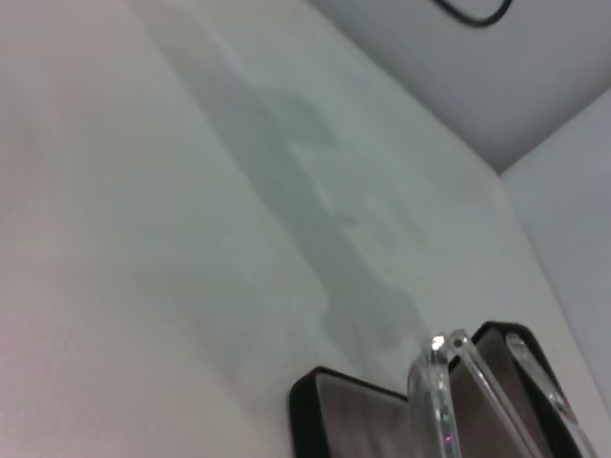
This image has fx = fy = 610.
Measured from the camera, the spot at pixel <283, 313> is 10.8 inches away.
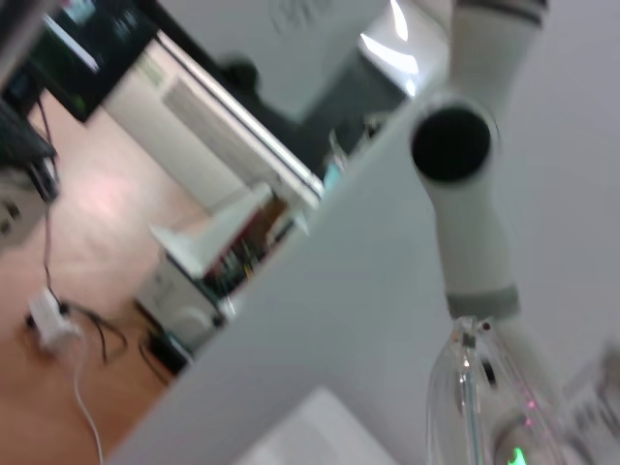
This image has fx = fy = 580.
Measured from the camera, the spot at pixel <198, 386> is 35.2 inches away.
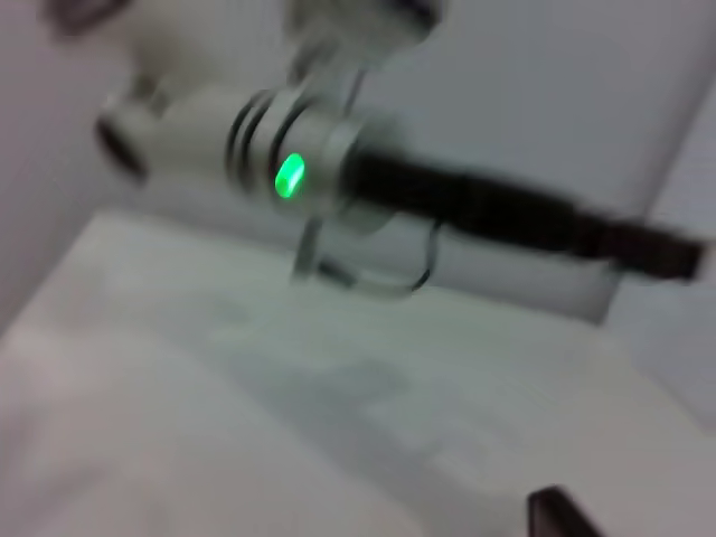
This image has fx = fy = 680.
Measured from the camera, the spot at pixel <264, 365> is 19.6 inches away.
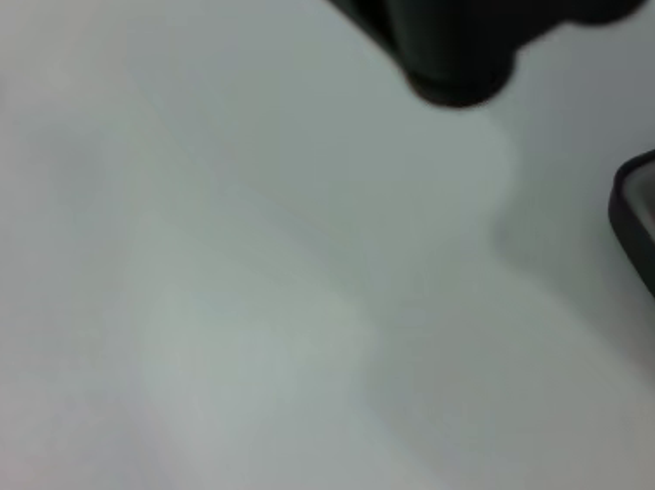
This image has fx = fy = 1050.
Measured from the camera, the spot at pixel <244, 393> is 9.3 inches away.
